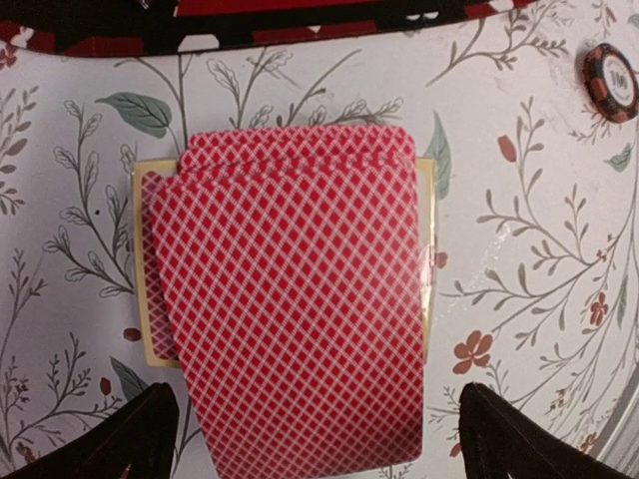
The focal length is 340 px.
the depth at the spot at pixel (144, 62), in millimetres?
105 mm
i need the depth for the spot at pixel (374, 66)
In millimetres, please.
111 mm
Nearer to camera: the spot at pixel (264, 322), or the spot at pixel (40, 119)?
the spot at pixel (264, 322)
Which is closer: the spot at pixel (321, 44), the spot at pixel (321, 256)?
the spot at pixel (321, 256)
For this image, determine the depth of the spot at pixel (466, 392). In millimetres, please.
91 mm
Between the spot at pixel (40, 119) and the spot at pixel (466, 392), how far is it, in millimetres?
188 mm
